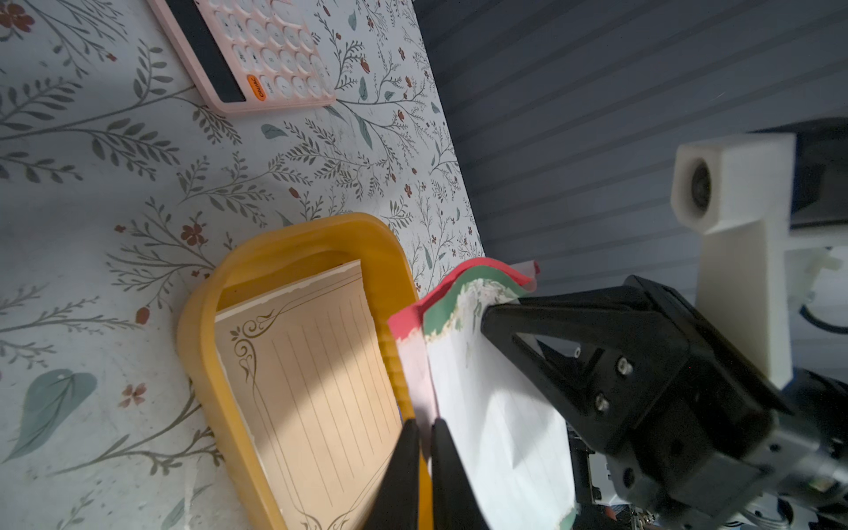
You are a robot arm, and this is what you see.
> In a left-to-right mirrored copy of this picture, which half holds the pink calculator near (x=243, y=43): right or left?
Right.
> Is the statement 'the pink calculator near (x=243, y=43) is to the right of the gripper, as the camera sees it' false or true?
False.
